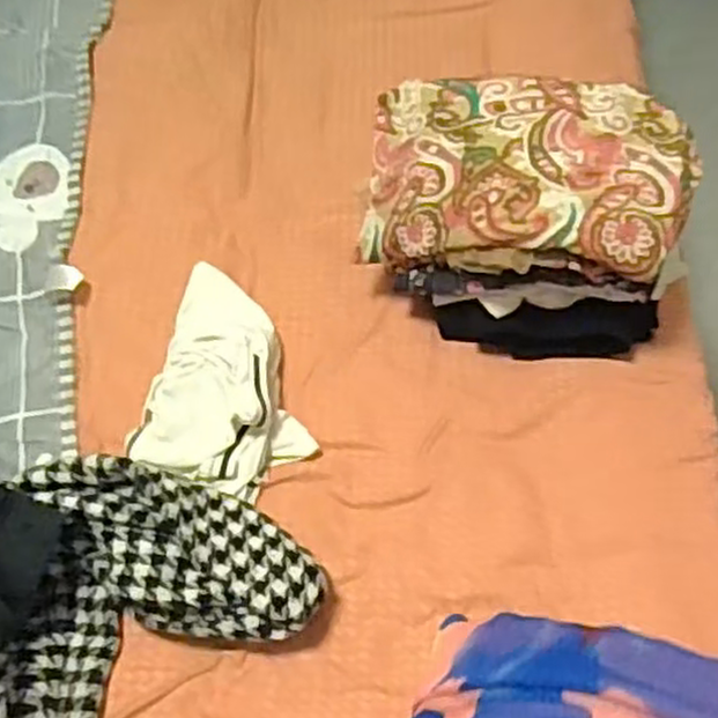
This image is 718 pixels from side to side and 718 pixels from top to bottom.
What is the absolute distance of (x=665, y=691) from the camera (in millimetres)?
395

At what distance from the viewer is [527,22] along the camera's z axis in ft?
4.177

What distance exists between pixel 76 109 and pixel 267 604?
759mm

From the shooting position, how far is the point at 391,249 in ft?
3.045

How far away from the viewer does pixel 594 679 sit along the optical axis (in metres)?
0.409

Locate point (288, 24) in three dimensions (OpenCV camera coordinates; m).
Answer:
(-0.096, -0.475, 1.304)

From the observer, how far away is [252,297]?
40.78 inches

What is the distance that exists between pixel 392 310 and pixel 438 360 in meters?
0.088

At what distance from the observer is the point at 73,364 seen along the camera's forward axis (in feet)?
3.269

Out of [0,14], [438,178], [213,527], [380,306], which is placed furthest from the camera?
[0,14]

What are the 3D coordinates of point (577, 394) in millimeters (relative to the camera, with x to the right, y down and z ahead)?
(234, 38, 908)

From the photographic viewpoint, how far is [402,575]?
83.2 centimetres

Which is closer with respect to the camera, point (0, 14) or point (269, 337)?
point (269, 337)

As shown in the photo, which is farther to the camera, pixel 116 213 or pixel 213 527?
pixel 116 213

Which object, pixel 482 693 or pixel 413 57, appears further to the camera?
pixel 413 57

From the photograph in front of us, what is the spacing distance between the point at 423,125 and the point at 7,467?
1.885 ft

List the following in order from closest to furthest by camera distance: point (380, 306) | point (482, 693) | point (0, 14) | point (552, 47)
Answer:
point (482, 693) < point (380, 306) < point (552, 47) < point (0, 14)

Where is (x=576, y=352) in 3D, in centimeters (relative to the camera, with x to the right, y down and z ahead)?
(23.7, -0.7, 93.0)

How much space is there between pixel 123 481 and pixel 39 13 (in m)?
0.838

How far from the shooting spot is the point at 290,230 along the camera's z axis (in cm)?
110.6

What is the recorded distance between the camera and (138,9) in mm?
1342

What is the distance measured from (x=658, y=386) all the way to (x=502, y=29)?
0.635m

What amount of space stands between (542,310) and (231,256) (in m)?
0.394
